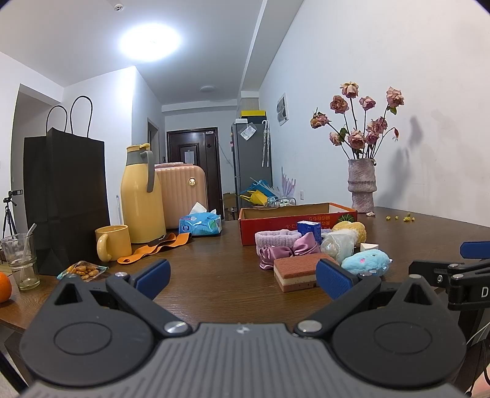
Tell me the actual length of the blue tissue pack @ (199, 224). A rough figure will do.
14 centimetres.
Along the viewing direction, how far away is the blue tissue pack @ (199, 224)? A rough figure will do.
71 centimetres.
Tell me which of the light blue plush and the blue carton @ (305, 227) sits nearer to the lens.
The light blue plush.
